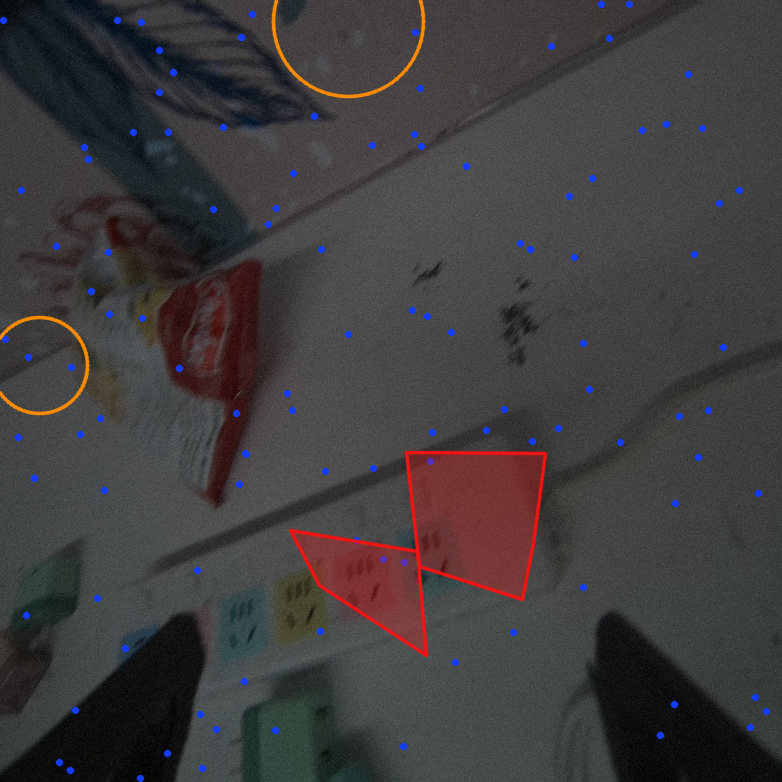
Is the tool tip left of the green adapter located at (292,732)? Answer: no
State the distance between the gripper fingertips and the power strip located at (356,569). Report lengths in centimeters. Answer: around 16.7 centimetres
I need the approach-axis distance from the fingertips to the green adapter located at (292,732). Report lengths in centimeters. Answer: around 6.9 centimetres
